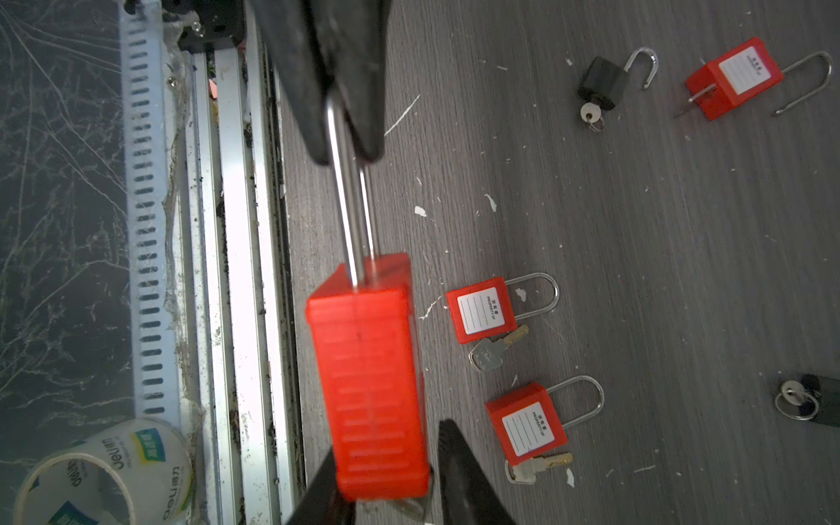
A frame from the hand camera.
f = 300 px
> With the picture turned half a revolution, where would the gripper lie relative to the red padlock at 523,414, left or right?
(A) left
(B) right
B
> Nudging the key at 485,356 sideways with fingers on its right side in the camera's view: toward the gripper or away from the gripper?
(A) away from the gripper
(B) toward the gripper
B
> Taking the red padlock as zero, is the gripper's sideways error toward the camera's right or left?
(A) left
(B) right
A
